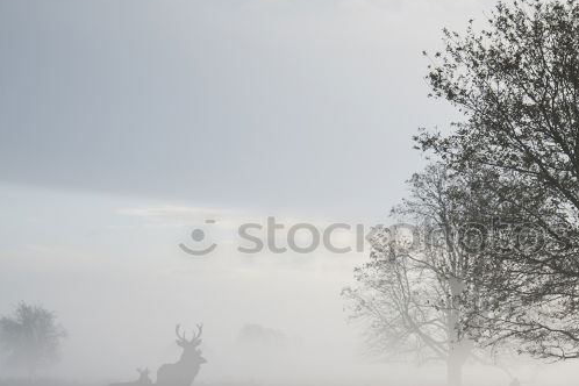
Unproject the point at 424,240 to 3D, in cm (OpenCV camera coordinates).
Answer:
(561, 195, 2704)

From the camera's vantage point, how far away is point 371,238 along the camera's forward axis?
30.2 meters

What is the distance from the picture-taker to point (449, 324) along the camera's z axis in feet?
113

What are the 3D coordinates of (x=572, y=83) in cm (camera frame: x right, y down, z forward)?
(637, -248, 1457)

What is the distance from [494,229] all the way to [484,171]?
1.42 meters

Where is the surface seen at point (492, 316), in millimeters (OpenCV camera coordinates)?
(5123, 3124, 16209)

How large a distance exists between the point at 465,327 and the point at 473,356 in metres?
26.0

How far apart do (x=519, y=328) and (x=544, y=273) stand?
1.63 m

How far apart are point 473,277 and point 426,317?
18.6 m

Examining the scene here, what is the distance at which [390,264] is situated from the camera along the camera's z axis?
31.8m

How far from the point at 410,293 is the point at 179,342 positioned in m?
11.6

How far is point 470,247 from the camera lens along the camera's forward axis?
1623 centimetres

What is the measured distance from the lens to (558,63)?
14.7 meters

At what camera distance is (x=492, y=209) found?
15.5 metres

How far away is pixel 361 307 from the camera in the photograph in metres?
33.8

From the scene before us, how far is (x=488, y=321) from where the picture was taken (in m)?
16.1

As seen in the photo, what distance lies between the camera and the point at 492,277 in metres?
15.6
